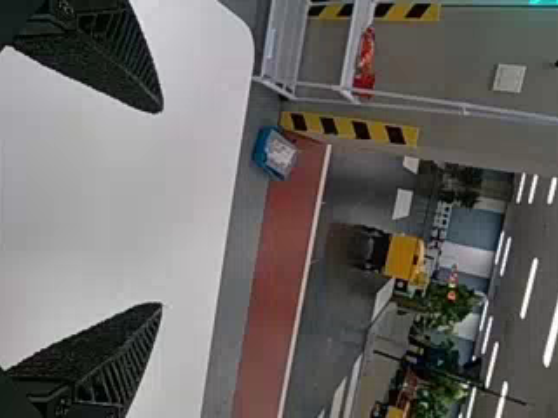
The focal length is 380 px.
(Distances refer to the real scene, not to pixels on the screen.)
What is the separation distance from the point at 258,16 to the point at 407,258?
3.555 m

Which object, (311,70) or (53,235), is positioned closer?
(53,235)

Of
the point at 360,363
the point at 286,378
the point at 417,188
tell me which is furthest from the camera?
the point at 417,188

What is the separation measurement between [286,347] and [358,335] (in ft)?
9.223

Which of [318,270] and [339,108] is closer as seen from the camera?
[339,108]

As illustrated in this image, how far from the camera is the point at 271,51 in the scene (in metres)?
1.853

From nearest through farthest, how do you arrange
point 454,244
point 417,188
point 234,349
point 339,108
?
point 339,108 < point 234,349 < point 417,188 < point 454,244

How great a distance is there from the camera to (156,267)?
0.419m

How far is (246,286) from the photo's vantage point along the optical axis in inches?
96.07

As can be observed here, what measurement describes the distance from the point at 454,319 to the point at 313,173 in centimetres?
712.9

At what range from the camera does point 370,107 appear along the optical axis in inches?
77.76

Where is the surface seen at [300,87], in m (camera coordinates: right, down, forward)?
(0.128, -0.692, 2.147)

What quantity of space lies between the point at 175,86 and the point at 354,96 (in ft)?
5.332

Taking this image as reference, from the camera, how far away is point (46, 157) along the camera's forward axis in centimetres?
29.4

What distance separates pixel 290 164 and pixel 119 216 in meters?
1.827

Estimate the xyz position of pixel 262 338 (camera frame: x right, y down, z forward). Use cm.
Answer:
(-12.1, 99.5, 291.3)

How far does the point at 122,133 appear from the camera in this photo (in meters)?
0.347

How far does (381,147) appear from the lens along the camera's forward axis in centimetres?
235.2

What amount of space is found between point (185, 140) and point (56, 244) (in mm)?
162

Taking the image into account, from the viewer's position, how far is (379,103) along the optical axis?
1.931 m

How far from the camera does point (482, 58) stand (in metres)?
1.733

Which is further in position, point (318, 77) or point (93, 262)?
point (318, 77)

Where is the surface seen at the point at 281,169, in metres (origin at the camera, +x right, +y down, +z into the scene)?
(0.019, -0.220, 2.124)
